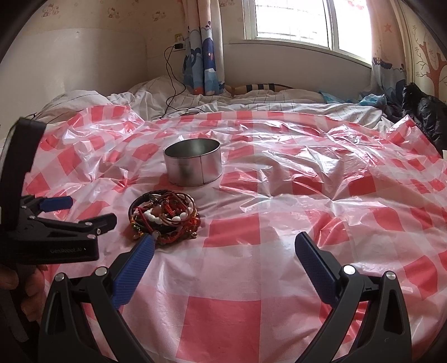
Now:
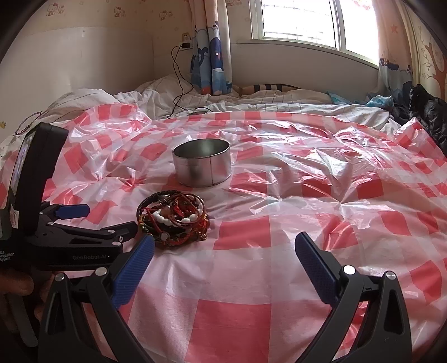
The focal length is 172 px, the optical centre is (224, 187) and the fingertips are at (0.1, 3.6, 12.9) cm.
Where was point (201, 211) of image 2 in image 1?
[191, 210]
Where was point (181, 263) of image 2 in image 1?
[171, 261]
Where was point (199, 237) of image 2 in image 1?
[190, 235]
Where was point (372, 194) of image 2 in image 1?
[364, 191]
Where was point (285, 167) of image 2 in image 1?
[275, 165]
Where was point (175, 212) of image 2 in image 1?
[165, 211]
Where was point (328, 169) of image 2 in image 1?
[319, 166]
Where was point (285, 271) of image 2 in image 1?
[275, 268]
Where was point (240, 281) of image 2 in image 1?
[230, 278]
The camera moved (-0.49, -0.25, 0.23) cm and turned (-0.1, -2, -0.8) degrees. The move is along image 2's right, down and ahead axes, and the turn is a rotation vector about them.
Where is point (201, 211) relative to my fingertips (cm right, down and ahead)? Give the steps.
In image 1: (191, 210)
Lens distortion: small
With the camera's turn undone = (191, 210) rotated by (0.1, 2, 0.8) degrees = (197, 209)
Disparity in x = 197 - 201 = -4 px, too small to triangulate
Estimated depth ~ 19.4 cm
Right of the camera = (x - centre x) * depth / focal length = (201 - 224) * 19.4 / 172 = -2.6 cm
Down from the camera = (y - centre y) * depth / focal length = (211 - 187) * 19.4 / 172 = 2.7 cm
Offset = (right, down, depth) - fingertips = (-2.6, 2.7, 19.4) - (0.1, 3.6, 12.9) = (-2.7, -0.9, 6.5) cm
Between the fingers? no
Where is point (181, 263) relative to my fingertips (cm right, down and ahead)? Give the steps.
In image 1: (171, 261)
Lens distortion: too large to triangulate
Estimated depth ~ 14.9 cm
Right of the camera ~ -4.1 cm
Down from the camera ~ 7.2 cm
Offset = (right, down, depth) - fingertips = (-4.1, 7.2, 14.9) - (0.1, 3.6, 12.9) = (-4.2, 3.6, 2.0) cm
Between the fingers? no
